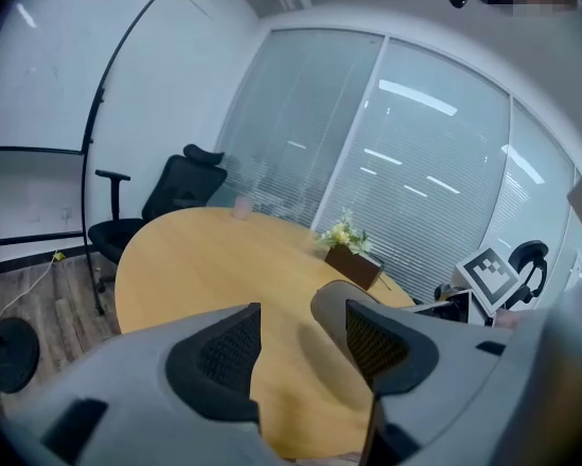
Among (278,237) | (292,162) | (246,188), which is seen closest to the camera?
(278,237)

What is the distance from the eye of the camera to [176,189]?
3.252 feet

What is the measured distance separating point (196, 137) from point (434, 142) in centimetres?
173.1

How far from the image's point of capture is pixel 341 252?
56.6 centimetres

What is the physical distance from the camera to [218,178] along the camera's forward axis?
42.81 inches

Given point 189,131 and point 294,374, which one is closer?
point 294,374

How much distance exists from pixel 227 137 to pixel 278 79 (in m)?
0.643

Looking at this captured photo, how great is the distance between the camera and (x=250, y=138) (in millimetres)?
1125

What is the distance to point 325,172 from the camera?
96.8cm

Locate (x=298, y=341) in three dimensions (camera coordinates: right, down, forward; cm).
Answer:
(1.1, 18.4, 24.6)

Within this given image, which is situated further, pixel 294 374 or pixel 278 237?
pixel 278 237

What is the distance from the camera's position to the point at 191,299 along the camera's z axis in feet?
0.787

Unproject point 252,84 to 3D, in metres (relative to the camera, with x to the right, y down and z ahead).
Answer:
(-0.341, -1.262, 1.044)

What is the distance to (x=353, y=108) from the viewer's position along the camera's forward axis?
82.9cm

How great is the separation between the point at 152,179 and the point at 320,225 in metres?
1.322

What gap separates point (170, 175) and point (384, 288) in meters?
1.475

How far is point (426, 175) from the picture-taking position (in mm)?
737
